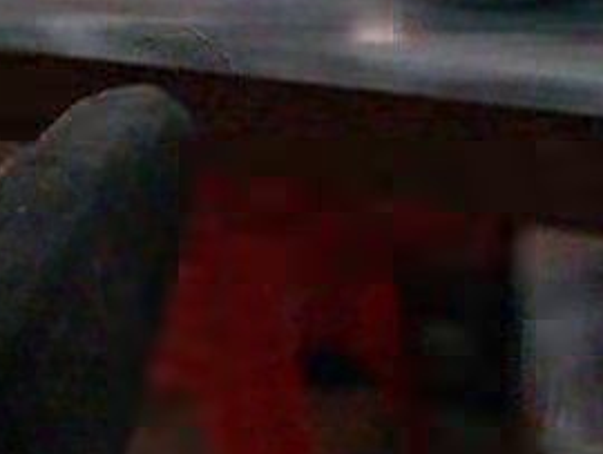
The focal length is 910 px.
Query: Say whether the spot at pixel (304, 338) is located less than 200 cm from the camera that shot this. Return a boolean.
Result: True
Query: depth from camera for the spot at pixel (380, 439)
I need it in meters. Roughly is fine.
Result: Roughly 0.93 m from the viewpoint.
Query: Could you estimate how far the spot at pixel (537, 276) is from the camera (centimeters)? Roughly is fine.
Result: About 94 cm.
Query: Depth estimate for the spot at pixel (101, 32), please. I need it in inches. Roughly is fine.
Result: Roughly 15 in from the viewpoint.
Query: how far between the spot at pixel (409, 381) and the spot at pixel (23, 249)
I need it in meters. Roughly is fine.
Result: Approximately 0.89 m.
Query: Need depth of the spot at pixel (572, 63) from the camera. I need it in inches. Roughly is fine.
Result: It's about 12 in away.
